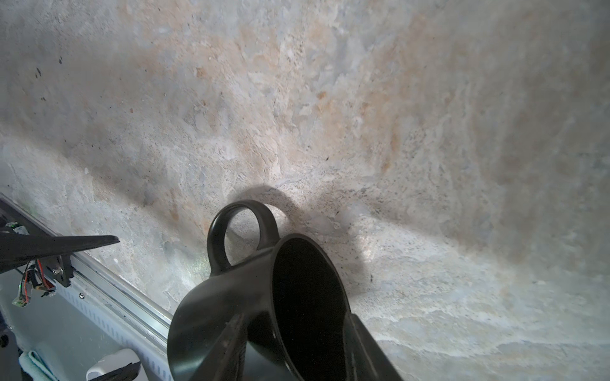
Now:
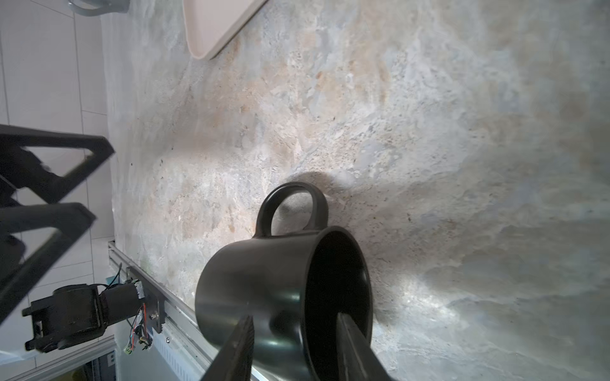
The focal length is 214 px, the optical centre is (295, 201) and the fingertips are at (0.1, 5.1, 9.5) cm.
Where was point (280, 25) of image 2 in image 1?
out of view
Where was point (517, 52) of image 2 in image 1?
[510, 194]
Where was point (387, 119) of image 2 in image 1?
[382, 191]
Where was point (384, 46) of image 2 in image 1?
[406, 111]
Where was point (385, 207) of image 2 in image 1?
[354, 263]
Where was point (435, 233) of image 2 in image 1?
[388, 296]
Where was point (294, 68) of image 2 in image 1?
[289, 63]
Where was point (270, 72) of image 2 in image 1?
[251, 44]
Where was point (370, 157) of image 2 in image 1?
[354, 217]
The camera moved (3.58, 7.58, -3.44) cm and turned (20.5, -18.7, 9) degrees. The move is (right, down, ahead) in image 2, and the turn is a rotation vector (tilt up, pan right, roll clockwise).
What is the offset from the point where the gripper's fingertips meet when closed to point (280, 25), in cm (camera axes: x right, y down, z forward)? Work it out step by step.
Match in image 1: out of view, so can't triangulate
Depth ≈ 19.1 cm
Right of the camera ≈ -1.4 cm
Down from the camera ≈ -14.8 cm
Offset = (right, down, depth) − fingertips = (-1.4, -14.8, 19.1) − (0.1, 5.1, 9.5) = (-1.5, -19.9, 9.6) cm
Would closing now pinch that exact spot? no
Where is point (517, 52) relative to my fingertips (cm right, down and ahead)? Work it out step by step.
Match in image 1: (510, 194)
Lens distortion: small
Corrected for the turn = (510, 194) rotated by (-20.5, 18.7, -9) degrees = (742, 229)
Shift in x = 742 − 517 = 225 px
Pixels from centre = 742 − 295 = 447 px
Depth = (focal length × move right − pixels from centre × move ahead) / shift = (214 × 3.58 − 447 × (-3.44)) / 225 = (766.12 − (-1537.68)) / 225 = 2303.8 / 225 = 10.2 cm
Right of the camera ≈ 10.6 cm
Down from the camera ≈ -6.6 cm
Offset = (right, down, depth) − fingertips = (10.6, -6.6, 10.2) − (0.1, 5.1, 9.5) = (10.5, -11.7, 0.7) cm
Would closing now pinch that exact spot? no
